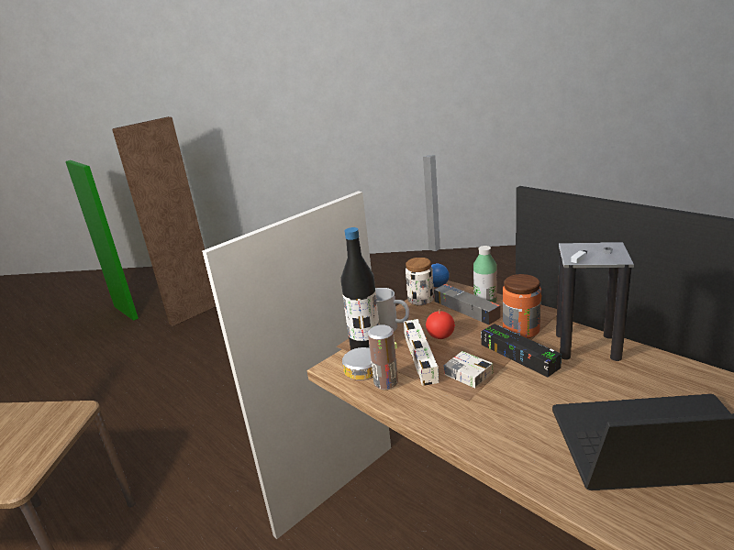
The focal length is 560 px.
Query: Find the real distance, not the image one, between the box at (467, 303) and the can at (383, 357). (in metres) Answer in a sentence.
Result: It comes to 0.36m.
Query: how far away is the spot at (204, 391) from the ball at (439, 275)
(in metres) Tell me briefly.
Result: Estimated: 1.59m.
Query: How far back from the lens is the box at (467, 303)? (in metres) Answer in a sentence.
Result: Its depth is about 1.42m.
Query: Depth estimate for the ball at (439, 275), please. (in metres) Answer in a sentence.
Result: It's 1.56m away.
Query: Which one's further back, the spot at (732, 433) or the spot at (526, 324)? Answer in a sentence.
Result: The spot at (526, 324) is deeper.
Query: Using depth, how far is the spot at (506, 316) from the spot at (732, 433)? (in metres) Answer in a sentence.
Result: That's roughly 0.57m.
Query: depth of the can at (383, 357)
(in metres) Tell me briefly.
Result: 1.16m, roughly.
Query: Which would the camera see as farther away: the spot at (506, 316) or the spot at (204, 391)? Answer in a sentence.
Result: It would be the spot at (204, 391).
